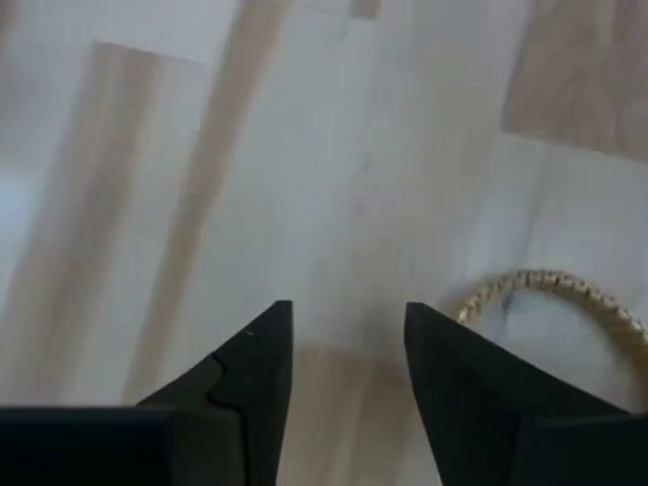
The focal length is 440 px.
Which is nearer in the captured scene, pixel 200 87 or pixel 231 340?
pixel 231 340

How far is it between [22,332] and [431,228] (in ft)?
0.41

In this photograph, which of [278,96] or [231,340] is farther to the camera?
[278,96]

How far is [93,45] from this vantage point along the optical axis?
140mm

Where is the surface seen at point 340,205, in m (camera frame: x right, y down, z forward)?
(0.005, -0.011, 0.130)

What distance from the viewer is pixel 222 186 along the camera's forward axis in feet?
0.43

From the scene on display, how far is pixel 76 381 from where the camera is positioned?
0.12 meters

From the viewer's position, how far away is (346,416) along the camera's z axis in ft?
0.40

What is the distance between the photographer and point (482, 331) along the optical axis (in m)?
0.12

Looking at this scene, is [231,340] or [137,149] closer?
[231,340]

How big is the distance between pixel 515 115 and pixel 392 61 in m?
0.04

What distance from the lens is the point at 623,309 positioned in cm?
12.2

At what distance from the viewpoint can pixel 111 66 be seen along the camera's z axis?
0.14 m

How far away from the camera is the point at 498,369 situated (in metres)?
0.07

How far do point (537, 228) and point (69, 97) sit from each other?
5.87 inches

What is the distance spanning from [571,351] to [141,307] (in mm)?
123

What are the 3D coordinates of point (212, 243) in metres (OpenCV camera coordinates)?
(-0.033, 0.000, 0.130)
